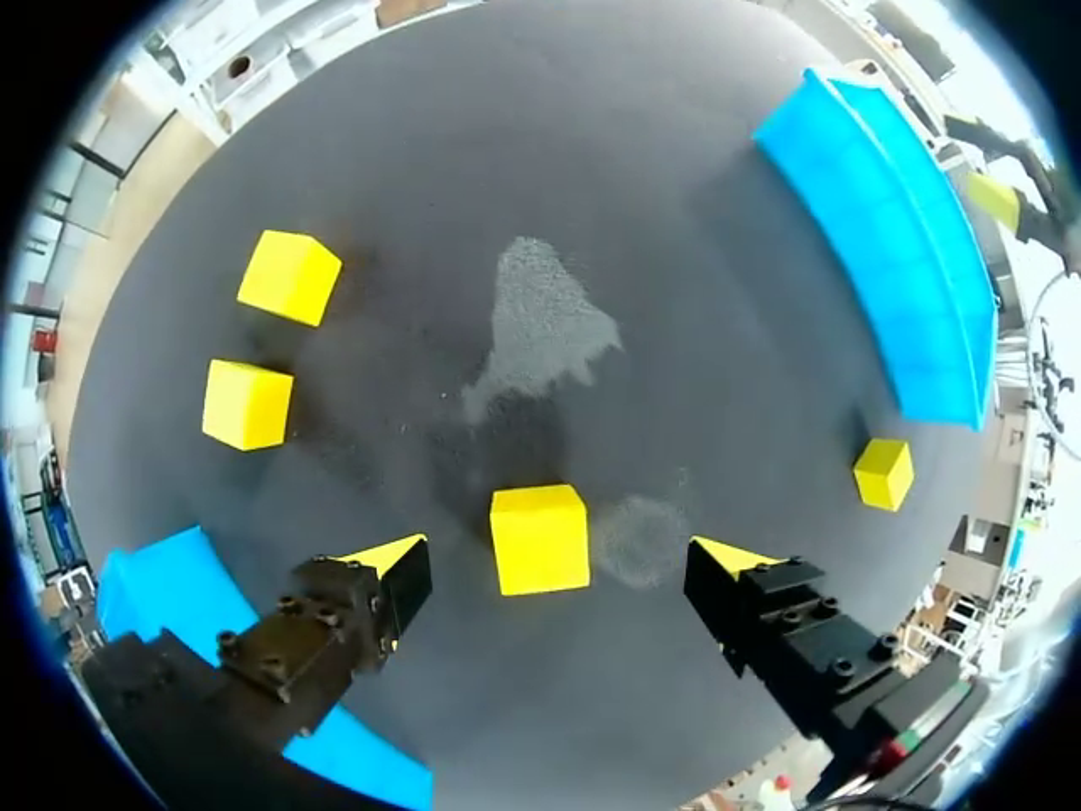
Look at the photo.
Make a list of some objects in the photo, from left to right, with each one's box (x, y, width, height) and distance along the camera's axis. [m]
- yellow cube: [238, 230, 103, 96], 0.096 m
- yellow cube: [490, 485, 101, 111], 0.107 m

